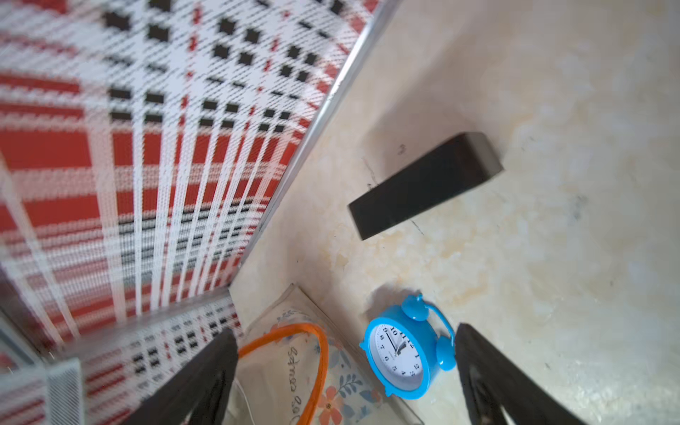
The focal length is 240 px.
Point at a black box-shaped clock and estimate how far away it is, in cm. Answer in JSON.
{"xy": [423, 184], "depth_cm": 20.6}
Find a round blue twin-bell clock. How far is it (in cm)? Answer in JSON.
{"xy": [401, 356], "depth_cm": 33.6}
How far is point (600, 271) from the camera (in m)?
0.209
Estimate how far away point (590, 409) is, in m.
0.223
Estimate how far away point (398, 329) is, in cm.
31.5
